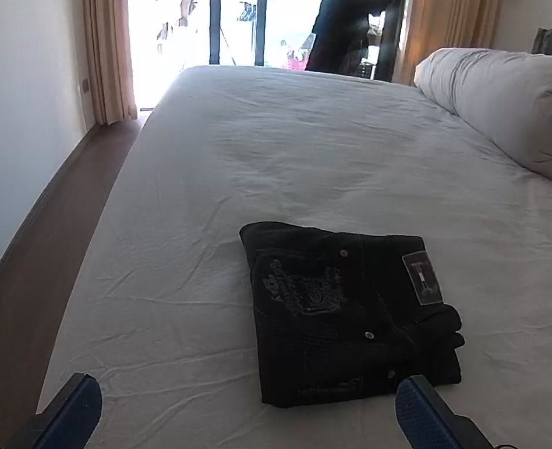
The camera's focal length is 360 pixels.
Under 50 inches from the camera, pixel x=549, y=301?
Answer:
yep
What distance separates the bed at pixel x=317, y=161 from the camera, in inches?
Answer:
32.1 inches
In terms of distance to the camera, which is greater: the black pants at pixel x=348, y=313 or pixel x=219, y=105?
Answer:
pixel x=219, y=105
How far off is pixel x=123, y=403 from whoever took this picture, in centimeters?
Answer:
32.8 centimeters
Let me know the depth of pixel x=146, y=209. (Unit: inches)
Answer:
23.8 inches
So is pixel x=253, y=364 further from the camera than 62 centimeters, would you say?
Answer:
nope
